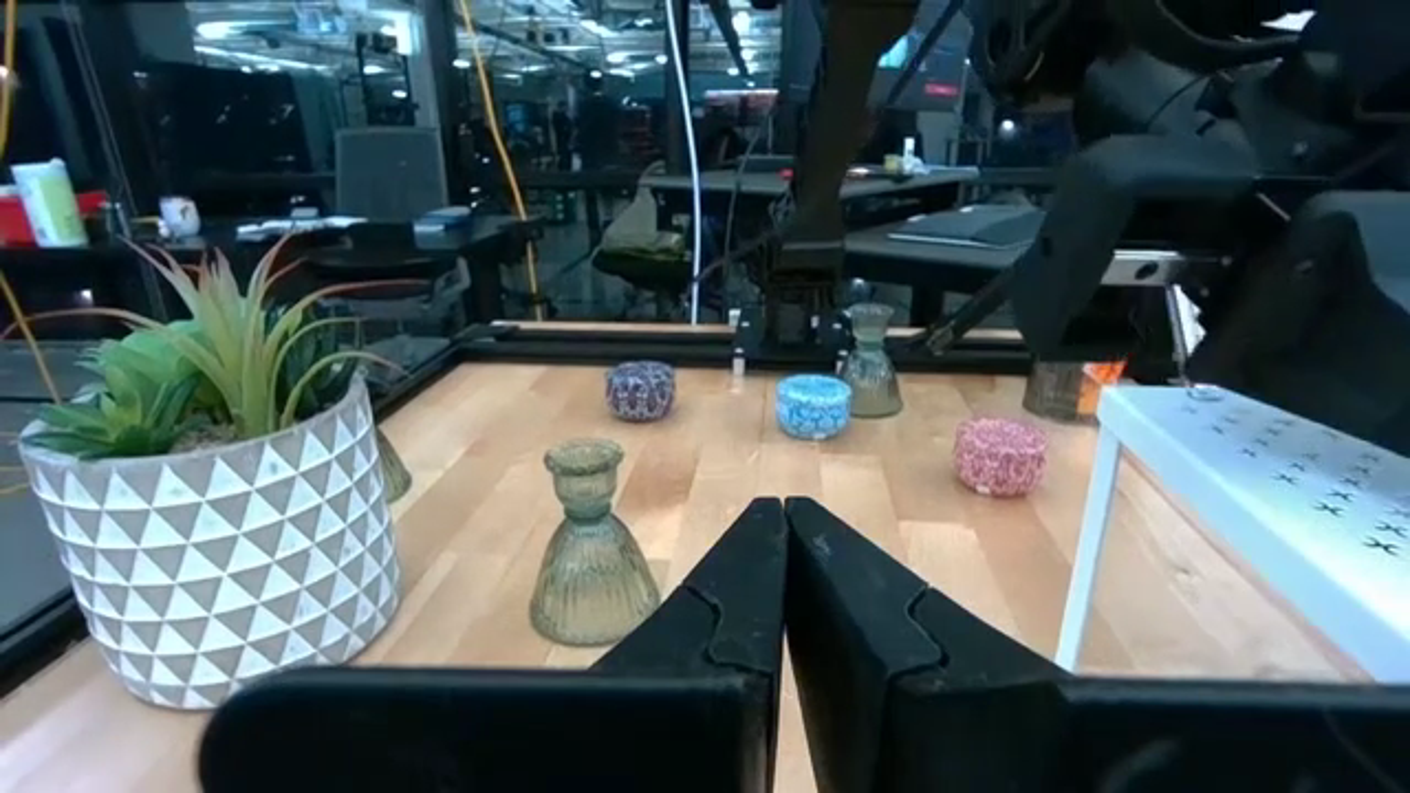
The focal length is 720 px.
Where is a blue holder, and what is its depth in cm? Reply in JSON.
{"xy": [816, 395], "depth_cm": 59.2}
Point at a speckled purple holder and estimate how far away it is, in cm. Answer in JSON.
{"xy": [640, 377], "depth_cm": 63.1}
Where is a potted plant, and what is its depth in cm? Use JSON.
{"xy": [203, 465], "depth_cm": 28.1}
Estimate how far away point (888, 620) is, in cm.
6.7
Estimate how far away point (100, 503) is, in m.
0.28
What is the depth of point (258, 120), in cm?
303.3
